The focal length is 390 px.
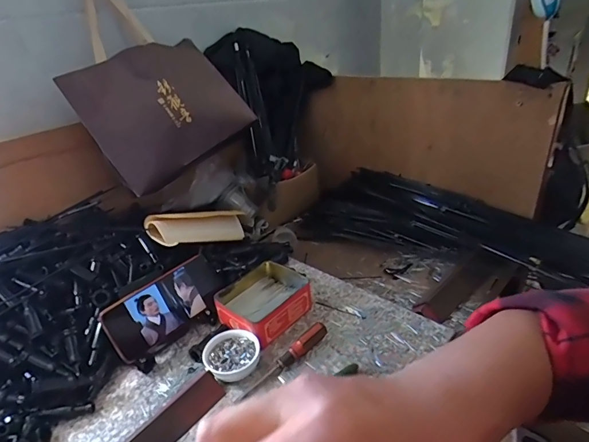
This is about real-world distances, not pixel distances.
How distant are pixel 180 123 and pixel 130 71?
0.116 meters

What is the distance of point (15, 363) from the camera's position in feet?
1.631

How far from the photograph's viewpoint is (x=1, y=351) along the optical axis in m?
0.497

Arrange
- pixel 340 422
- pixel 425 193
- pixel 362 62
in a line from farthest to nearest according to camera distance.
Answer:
pixel 362 62 > pixel 425 193 > pixel 340 422

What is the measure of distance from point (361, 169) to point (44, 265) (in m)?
0.687

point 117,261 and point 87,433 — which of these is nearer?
point 87,433

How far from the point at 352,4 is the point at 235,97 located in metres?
0.746

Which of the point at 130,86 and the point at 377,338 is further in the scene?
the point at 130,86

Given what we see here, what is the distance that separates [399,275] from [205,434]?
0.589 meters

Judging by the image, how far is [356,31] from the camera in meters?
1.283

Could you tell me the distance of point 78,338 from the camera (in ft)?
1.725

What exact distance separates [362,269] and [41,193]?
57.6cm

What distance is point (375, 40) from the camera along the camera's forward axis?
1243 millimetres

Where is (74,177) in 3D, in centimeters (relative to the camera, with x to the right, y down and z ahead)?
(-38.5, -7.7, 67.5)

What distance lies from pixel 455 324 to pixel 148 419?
1.464 ft

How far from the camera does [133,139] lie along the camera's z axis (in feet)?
2.146

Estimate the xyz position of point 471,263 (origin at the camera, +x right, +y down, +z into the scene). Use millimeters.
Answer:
(303, 72, 659)

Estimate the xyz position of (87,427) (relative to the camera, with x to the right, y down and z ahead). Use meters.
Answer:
(-0.247, 0.247, 0.461)

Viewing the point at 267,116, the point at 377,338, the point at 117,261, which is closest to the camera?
the point at 377,338

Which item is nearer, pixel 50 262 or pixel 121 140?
pixel 50 262

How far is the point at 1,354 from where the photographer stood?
49.5cm

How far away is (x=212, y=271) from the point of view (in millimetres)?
622

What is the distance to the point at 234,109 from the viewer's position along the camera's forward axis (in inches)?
29.45
